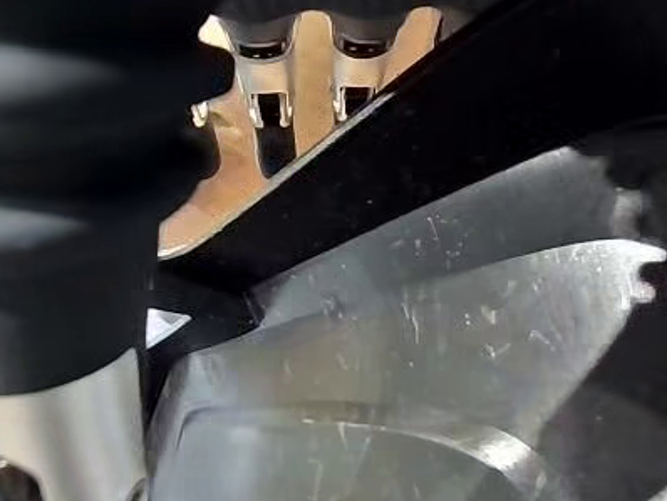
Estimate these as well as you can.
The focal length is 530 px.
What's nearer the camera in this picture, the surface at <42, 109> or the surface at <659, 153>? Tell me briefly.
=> It looks like the surface at <42, 109> is nearer.
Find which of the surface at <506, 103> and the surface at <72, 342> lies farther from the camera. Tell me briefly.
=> the surface at <506, 103>
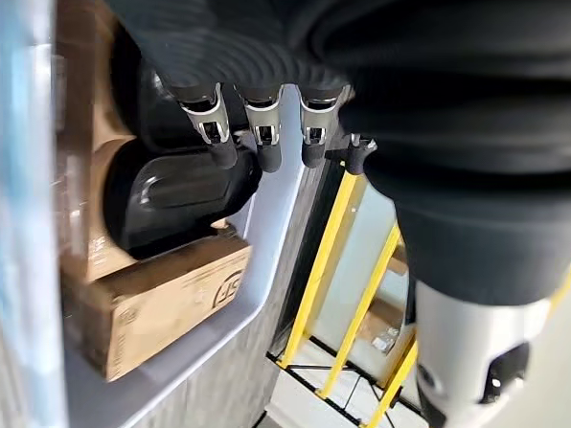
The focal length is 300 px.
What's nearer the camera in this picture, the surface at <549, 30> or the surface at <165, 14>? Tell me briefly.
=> It looks like the surface at <549, 30> is nearer.
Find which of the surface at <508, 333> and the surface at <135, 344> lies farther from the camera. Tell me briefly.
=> the surface at <135, 344>
